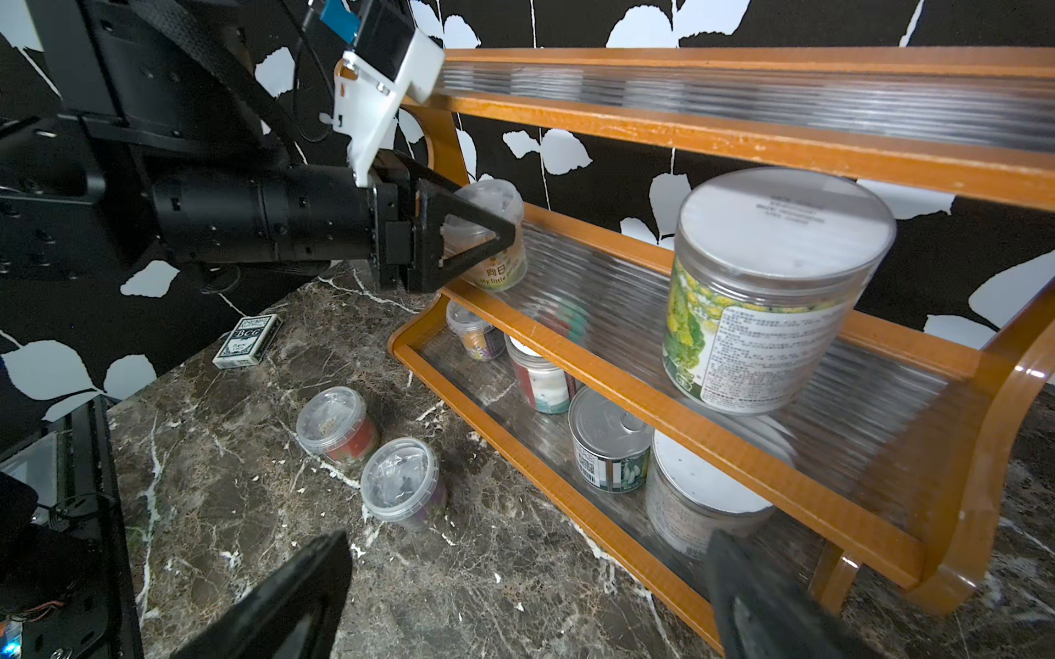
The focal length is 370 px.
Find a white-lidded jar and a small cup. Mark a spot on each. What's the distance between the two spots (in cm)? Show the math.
White-lidded jar: at (764, 286), depth ≈ 15.3 cm
Small cup: at (474, 338), depth ≈ 43.3 cm
Gap across the image ≈ 15.8 cm
Depth gap = 43.3 − 15.3 = 28.0 cm
Distance = √(gap across the image² + depth gap²) = √(15.8² + 28.0²) = 32.2 cm
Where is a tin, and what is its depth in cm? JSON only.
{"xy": [611, 451], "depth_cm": 29.9}
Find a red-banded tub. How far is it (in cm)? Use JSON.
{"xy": [538, 377], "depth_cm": 36.3}
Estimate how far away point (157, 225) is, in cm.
18.5
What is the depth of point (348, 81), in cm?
20.9
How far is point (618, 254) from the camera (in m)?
0.329
